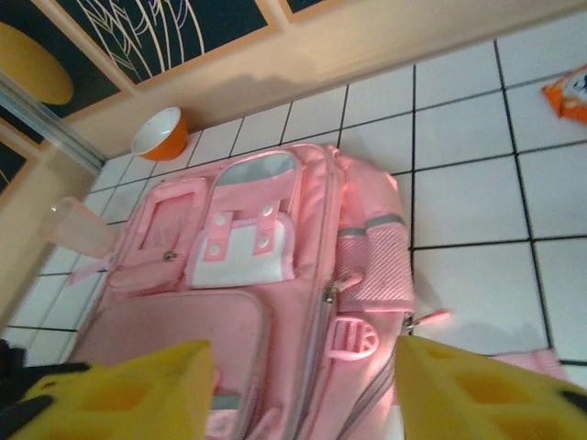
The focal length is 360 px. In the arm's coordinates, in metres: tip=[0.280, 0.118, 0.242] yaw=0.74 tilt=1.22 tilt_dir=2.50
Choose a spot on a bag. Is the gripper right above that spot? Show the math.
Bag: at (229, 275)
Where the gripper would land: below the image
Offset right in the image ≈ -0.143 m
Offset up in the image ≈ 0.148 m
Image right, in the arm's axes = (cos(yaw), sin(yaw)) = (cos(0.74), sin(0.74)) = (0.738, 0.674)
Image up, in the arm's axes = (-sin(yaw), cos(yaw)) = (-0.674, 0.738)
Move = offset right * image right + offset up * image up = -0.143 * (0.738, 0.674) + 0.148 * (-0.674, 0.738) = (-0.205, 0.013) m
Goal = tip + move = (0.280, 0.118) + (-0.205, 0.013) = (0.075, 0.131) m
Distance to move = sqrt((-0.205)^2 + 0.013^2) = 0.205 m
Lined up (within 0.02 m)? 0.205 >= 0.02, so no
